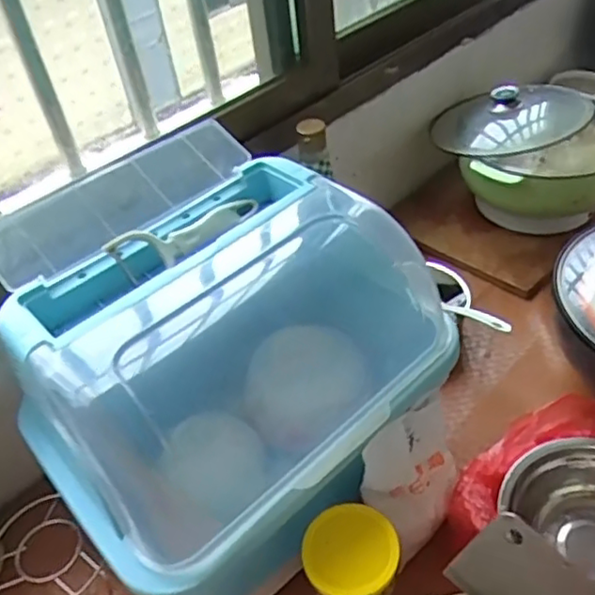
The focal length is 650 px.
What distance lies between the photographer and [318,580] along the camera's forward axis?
0.51 metres

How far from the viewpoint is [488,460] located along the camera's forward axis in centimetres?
64.3

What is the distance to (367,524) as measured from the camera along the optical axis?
0.54 m

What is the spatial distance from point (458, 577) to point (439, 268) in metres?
0.45

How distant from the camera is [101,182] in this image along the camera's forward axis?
0.60 metres

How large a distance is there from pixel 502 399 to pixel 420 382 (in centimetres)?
24.0

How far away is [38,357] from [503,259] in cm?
63.6

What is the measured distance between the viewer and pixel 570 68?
46.51 inches

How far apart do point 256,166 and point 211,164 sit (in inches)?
1.76

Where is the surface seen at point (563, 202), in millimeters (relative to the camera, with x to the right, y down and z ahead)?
(354, -126, 852)

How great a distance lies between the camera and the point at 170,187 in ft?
2.06

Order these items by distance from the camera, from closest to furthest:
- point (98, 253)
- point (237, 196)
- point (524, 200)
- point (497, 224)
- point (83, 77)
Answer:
point (98, 253) → point (237, 196) → point (524, 200) → point (497, 224) → point (83, 77)

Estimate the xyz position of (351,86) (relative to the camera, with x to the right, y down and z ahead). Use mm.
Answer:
(83, -325, 993)

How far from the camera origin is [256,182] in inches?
25.90

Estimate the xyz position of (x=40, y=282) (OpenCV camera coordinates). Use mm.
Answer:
(-213, -13, 549)

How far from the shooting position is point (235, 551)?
19.41 inches

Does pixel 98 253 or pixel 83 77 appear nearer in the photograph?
pixel 98 253

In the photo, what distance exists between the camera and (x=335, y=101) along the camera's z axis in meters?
1.05

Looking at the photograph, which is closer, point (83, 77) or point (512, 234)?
point (512, 234)

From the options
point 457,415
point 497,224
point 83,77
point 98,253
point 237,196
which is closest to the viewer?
point 98,253

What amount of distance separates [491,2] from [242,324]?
2.253ft

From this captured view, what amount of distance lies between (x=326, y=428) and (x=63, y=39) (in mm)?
817

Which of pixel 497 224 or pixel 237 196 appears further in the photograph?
pixel 497 224
